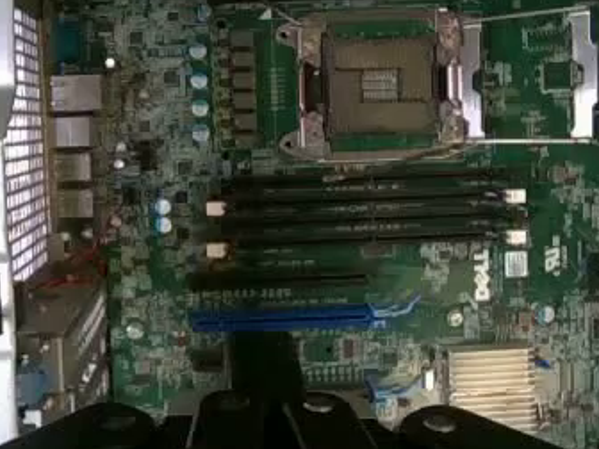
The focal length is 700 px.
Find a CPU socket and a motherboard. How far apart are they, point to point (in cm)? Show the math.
CPU socket: at (382, 79), depth: about 35.5 cm
Motherboard: at (359, 130), depth: about 35.5 cm
Gap across the image: about 2.9 cm
Depth gap = 35.5 - 35.5 = 0.0 cm
Distance = sqrt(gap across the image^2 + depth gap^2) = sqrt(2.9^2 + 0.0^2) = 2.9 cm
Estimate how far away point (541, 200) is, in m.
0.358
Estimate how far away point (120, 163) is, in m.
0.348
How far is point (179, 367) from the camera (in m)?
0.361
